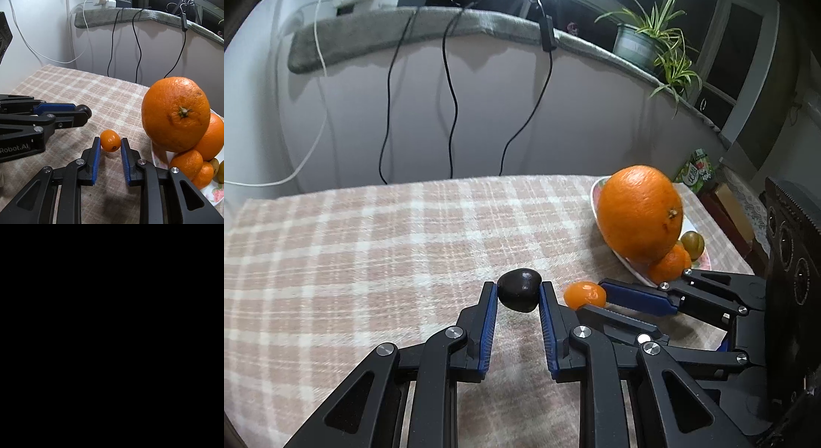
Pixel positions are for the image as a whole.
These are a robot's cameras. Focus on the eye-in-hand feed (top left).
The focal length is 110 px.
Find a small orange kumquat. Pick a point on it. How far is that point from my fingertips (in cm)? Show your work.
Where the fingertips would meet: pixel (110, 143), depth ≈ 12.9 cm
Small orange kumquat: pixel (110, 140), depth ≈ 11.5 cm
Ahead = object depth − fingertip depth = 11.5 − 12.9 = -1.4 cm
Right of the fingertips ≈ 0.0 cm
Down from the fingertips ≈ -0.6 cm
Total distance = √(ahead² + right² + down²) = √((-1.4)² + 0.0² + (-0.6)²) = 1.5 cm
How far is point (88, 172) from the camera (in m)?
0.070
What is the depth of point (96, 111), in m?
0.188
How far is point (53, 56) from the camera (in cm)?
37.5
